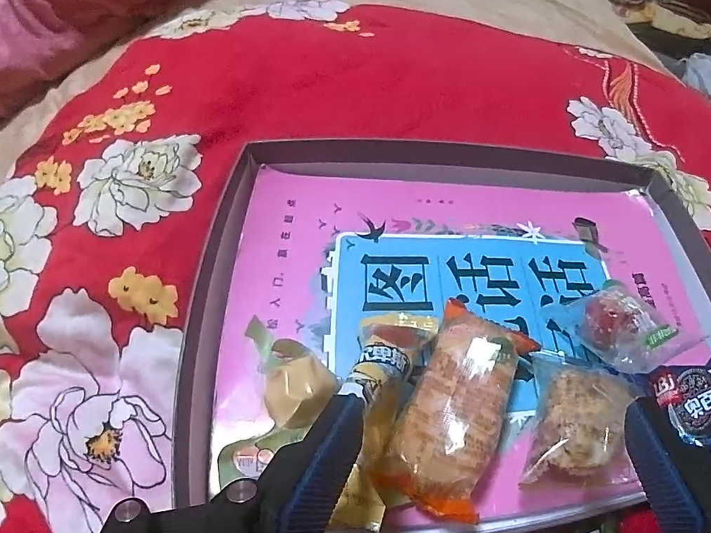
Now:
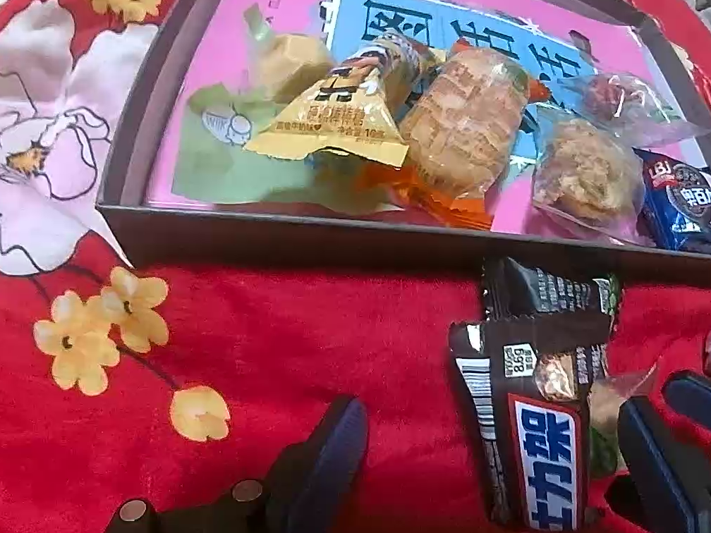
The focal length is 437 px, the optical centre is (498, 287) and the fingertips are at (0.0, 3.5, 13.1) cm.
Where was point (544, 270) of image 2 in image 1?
out of view
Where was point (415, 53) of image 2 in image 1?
[402, 352]
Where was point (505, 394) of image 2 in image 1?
out of view
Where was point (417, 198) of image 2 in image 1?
[414, 500]
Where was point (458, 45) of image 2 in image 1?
[450, 308]
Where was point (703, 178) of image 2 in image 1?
out of view
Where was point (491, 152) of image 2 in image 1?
[477, 449]
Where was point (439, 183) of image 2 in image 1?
[430, 492]
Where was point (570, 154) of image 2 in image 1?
[556, 424]
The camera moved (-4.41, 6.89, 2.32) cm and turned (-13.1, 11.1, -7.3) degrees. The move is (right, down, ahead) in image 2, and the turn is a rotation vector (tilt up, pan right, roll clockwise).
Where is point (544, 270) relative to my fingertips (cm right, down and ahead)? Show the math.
Match in image 1: out of view, so can't triangulate
Estimated depth ≈ 14.4 cm
Right of the camera = (x - centre x) × depth / focal length = (544 - 498) × 14.4 / 437 = 1.5 cm
Down from the camera = (y - centre y) × depth / focal length = (270 - 287) × 14.4 / 437 = -0.6 cm
Offset = (right, down, depth) - fingertips = (1.5, -0.6, 14.4) - (0.0, 3.5, 13.1) = (1.5, -4.1, 1.3) cm
Between the fingers? no
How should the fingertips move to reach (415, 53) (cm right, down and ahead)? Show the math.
Match in image 1: (402, 352)
Lens distortion: too large to triangulate
Estimated depth ≈ 14.6 cm
Right of the camera ≈ -3.1 cm
Down from the camera ≈ -8.8 cm
Offset = (right, down, depth) - fingertips = (-3.1, -8.8, 14.6) - (0.0, 3.5, 13.1) = (-3.1, -12.3, 1.5) cm
Between the fingers? no
